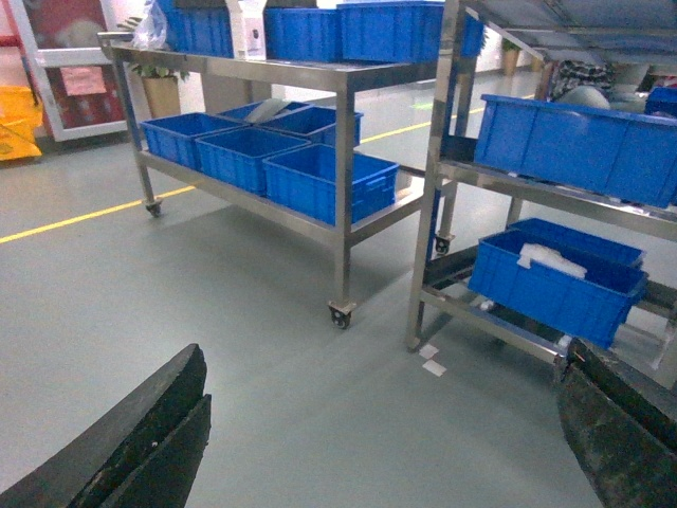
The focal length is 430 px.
Q1. Give me the depth of the shelf @ (430, 189). Use centimeters. No need to be exact.
A1. It's roughly 119 cm from the lens.

Q2. Find the depth of the spot at pixel (373, 178). Use centimeters. No need to be exact.
A2. Estimated at 146 cm.

Q3. Need depth of the spot at pixel (426, 185) from the camera. Use centimeters. No need to be exact.
A3. 119 cm from the camera.

Q4. What's the distance to the spot at pixel (591, 442) from the camera position, in centimeters? No need to be exact.
A4. I'd estimate 9 cm.

Q5. depth of the spot at pixel (508, 289)
Use centimeters. No need to be exact.
A5. Roughly 126 cm from the viewpoint.

Q6. What distance separates the spot at pixel (311, 165) from the camera, in centimeters? No need to be exact.
A6. 181 cm.

Q7. Report the point-to-point distance between the spot at pixel (642, 21) and the shelf @ (430, 189). Use centimeters. No need to be exact.
A7. 58 cm

Q8. I'm wondering how far the spot at pixel (426, 185) is from the spot at pixel (519, 177). Use centimeters. No need to be exact.
A8. Looks like 24 cm.

